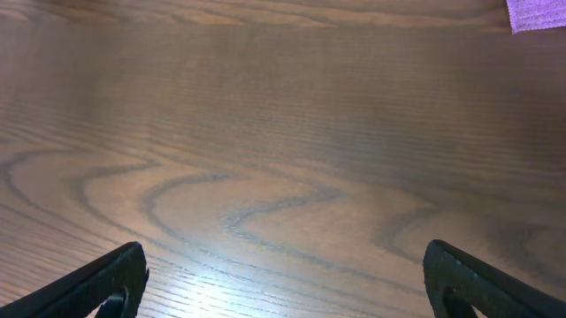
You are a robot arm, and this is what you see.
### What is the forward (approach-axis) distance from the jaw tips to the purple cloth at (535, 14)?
Approx. 21.7 centimetres

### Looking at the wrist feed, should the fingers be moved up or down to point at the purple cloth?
Up

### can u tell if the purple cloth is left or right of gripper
Right

